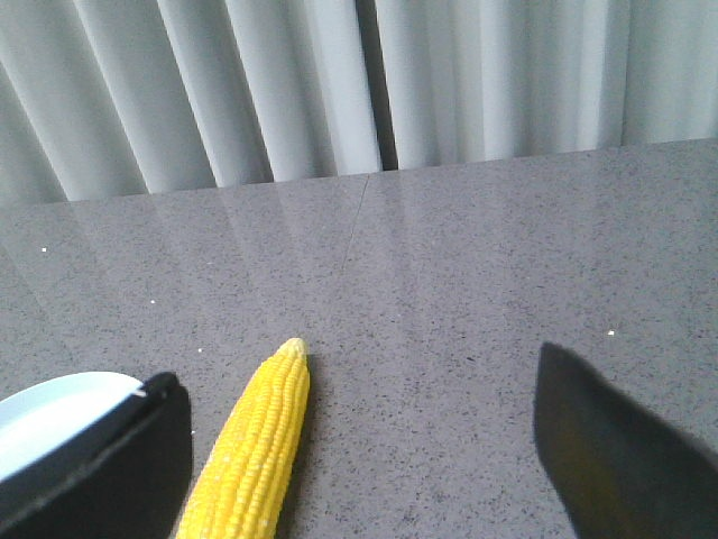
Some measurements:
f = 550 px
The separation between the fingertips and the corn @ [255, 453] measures 0.232 m.
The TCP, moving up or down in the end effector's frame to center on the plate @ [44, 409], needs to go 0.197 m down.
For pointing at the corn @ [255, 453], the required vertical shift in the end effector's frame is down.
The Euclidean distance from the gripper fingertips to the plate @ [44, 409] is 0.418 m.
